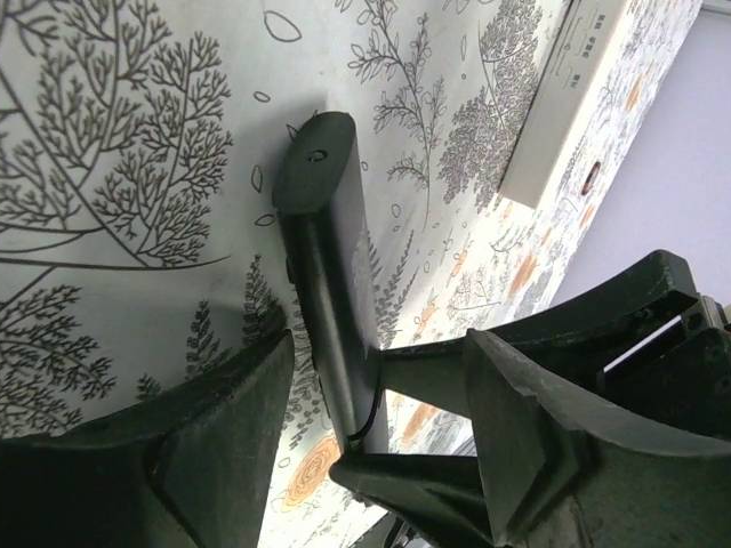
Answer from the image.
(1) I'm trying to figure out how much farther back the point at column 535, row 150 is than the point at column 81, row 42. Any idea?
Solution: 7 in
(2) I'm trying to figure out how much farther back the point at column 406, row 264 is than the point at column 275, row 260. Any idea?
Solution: 3 in
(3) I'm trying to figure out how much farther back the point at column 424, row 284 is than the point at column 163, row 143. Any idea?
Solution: 6 in
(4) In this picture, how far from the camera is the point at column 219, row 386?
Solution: 4 in
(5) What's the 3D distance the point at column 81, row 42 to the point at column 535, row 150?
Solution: 9 in
